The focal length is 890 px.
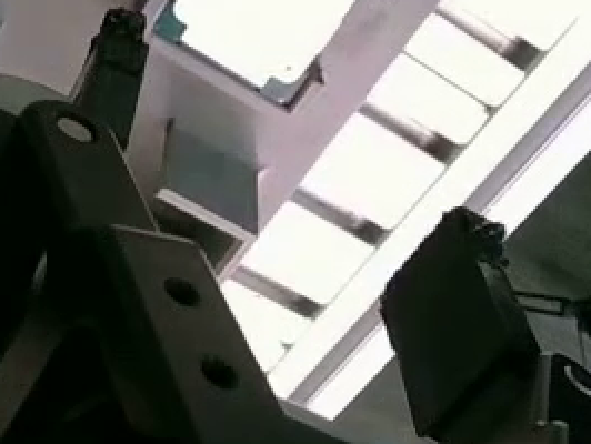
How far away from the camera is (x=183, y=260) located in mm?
91

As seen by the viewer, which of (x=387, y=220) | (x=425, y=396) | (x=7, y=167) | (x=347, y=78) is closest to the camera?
(x=7, y=167)

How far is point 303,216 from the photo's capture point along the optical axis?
1.034ft

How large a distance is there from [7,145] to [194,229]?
192 mm

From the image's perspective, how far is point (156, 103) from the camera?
280 millimetres

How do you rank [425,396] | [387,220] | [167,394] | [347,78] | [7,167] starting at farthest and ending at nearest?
[387,220] > [347,78] > [425,396] > [7,167] > [167,394]

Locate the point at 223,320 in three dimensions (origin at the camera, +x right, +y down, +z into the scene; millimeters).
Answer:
(-7, 10, 86)

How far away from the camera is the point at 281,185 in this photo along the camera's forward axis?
299mm

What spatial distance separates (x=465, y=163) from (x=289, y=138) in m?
0.062

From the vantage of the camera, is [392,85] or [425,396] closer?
[425,396]

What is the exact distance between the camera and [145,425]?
2.98 inches

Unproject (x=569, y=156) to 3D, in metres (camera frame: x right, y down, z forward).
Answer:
(0.092, -0.022, 0.306)

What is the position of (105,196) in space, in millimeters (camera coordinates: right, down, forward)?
(-21, -3, 98)

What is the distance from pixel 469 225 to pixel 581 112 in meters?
0.164

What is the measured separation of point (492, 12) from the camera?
27.8 cm

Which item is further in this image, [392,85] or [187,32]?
[392,85]

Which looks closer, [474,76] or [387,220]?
[474,76]

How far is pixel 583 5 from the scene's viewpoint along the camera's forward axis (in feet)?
0.914

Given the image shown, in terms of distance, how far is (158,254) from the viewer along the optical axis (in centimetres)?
9.0

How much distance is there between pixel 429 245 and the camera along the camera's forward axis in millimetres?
155

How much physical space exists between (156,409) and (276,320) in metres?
0.265

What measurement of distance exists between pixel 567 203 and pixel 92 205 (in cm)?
130.0

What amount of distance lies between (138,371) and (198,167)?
19.8 cm
